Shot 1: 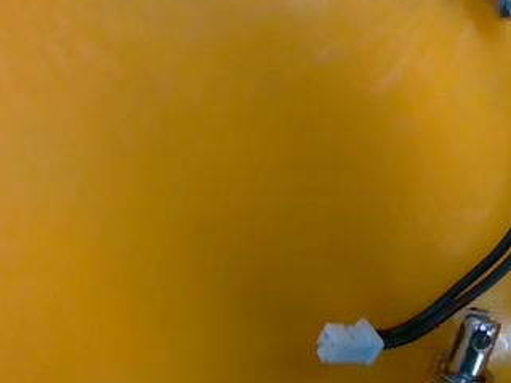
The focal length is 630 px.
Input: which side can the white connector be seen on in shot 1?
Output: Right
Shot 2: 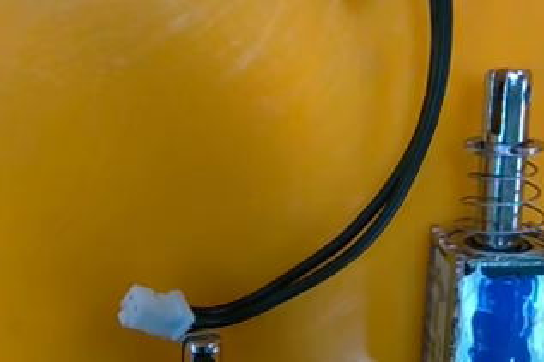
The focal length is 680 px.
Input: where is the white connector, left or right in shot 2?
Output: Left
